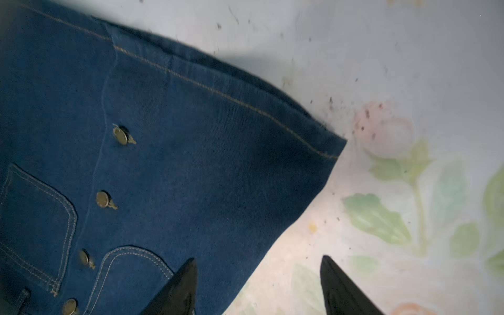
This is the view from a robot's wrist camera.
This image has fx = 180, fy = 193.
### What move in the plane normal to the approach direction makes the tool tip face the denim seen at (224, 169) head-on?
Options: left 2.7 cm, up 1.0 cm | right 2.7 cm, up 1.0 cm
left 2.7 cm, up 1.0 cm

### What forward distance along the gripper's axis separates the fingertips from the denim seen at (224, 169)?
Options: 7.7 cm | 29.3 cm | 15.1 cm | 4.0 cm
7.7 cm

